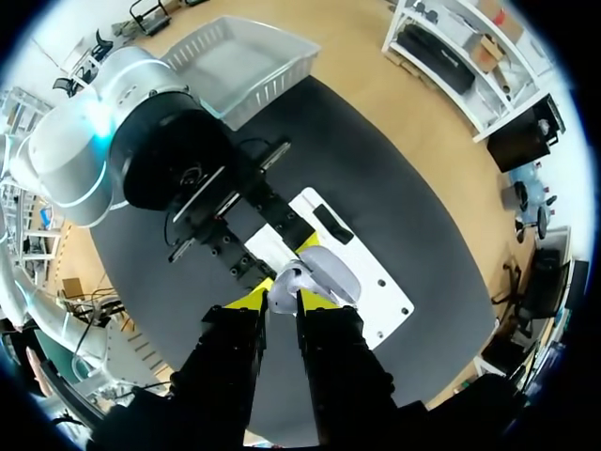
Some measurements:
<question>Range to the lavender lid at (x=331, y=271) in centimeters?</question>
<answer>about 11.1 centimetres</answer>
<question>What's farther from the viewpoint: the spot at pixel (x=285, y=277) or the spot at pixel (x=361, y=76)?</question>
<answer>the spot at pixel (x=361, y=76)</answer>
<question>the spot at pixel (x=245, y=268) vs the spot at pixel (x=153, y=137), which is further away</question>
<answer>the spot at pixel (x=245, y=268)</answer>
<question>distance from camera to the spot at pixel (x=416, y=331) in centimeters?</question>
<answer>about 28.6 centimetres</answer>
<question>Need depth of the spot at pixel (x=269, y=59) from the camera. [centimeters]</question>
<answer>about 36.2 centimetres</answer>
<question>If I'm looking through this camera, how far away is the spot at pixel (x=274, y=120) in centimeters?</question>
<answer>about 33.8 centimetres</answer>
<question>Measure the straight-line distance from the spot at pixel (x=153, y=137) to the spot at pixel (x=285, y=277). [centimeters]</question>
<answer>about 10.6 centimetres</answer>
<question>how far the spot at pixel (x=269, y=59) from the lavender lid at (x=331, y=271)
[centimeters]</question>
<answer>about 48.7 centimetres</answer>
